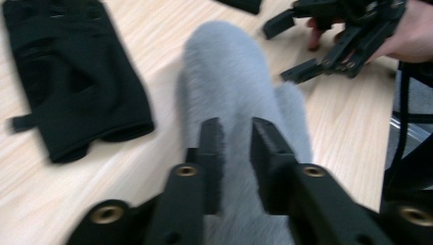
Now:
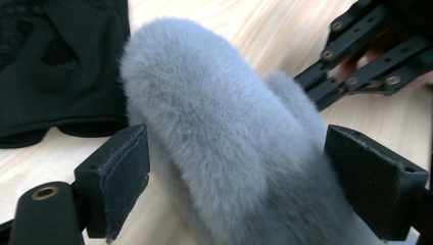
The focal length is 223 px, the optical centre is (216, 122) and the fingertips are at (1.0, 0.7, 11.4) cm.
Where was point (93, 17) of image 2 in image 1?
[95, 45]
